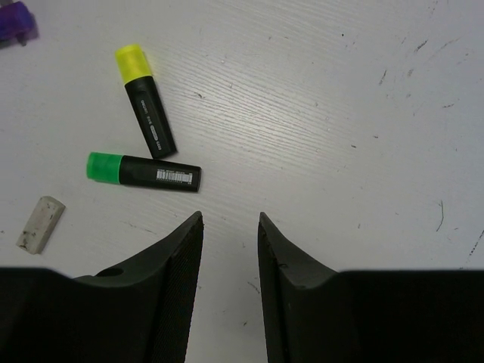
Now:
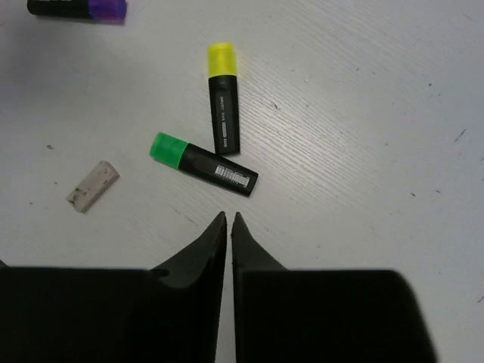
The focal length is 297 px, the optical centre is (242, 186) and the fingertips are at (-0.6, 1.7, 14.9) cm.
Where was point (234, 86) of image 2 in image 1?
[153, 86]
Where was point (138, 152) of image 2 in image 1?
[75, 178]
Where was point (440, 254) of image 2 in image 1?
[393, 196]
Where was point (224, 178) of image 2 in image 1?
[168, 181]
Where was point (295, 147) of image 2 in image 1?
[229, 130]
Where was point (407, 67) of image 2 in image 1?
[317, 23]
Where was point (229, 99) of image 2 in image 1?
[151, 100]
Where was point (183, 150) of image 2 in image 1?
[119, 164]
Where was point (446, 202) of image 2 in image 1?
[385, 145]
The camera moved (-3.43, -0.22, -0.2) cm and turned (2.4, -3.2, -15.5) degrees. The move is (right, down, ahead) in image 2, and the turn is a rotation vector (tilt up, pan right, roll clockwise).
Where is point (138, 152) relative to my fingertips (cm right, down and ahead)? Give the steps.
Same point in image 1: (75, 178)
Lens distortion: small
With the camera's turn undone = (75, 178) rotated by (-2.4, 3.2, 15.5) degrees = (103, 150)
Shift in x = 103 - 138 = -35 px
Pixels from centre = 103 - 242 = -139 px
Depth = (focal length · move right - pixels from centre · move ahead) / shift = (297 · (-3.43) - (-139) · (-0.2)) / (-35) = (-1018.71 - 27.8) / (-35) = -1046.51 / (-35) = 29.9 cm
Right of the camera = (x - centre x) · depth / focal length = (138 - 242) · 29.9 / 297 = -10.5 cm
Down from the camera = (y - centre y) · depth / focal length = (152 - 186) · 29.9 / 297 = -3.4 cm
From the fingertips = (right, down, depth) - fingertips = (-10.5, -3.4, 29.9) - (-0.6, 1.7, 14.9) = (-9.9, -5.1, 15.0) cm
If I closed now, would that point be between the fingertips? no
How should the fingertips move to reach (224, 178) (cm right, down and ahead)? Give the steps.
Same point in image 1: (168, 181)
Lens distortion: small
With the camera's turn undone = (168, 181) rotated by (-2.4, 3.2, 15.5) degrees = (188, 176)
Shift in x = 188 - 224 = -36 px
Pixels from centre = 188 - 242 = -54 px
Depth = (focal length · move right - pixels from centre · move ahead) / shift = (297 · (-3.43) - (-54) · (-0.2)) / (-36) = (-1018.71 - 10.8) / (-36) = -1029.51 / (-36) = 28.6 cm
Right of the camera = (x - centre x) · depth / focal length = (224 - 242) · 28.6 / 297 = -1.7 cm
Down from the camera = (y - centre y) · depth / focal length = (178 - 186) · 28.6 / 297 = -0.8 cm
From the fingertips = (right, down, depth) - fingertips = (-1.7, -0.8, 28.6) - (-0.6, 1.7, 14.9) = (-1.1, -2.5, 13.7) cm
If I closed now, would that point be between the fingertips? no
